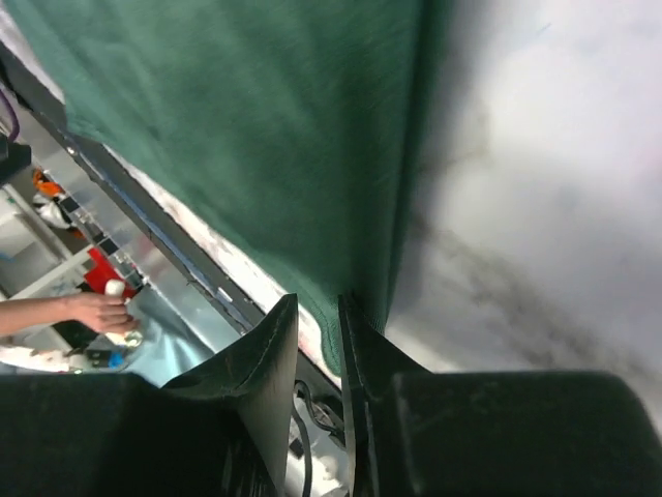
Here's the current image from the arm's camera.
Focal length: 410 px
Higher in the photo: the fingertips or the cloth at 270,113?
the cloth at 270,113
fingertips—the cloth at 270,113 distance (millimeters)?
69
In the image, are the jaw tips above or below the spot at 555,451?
above
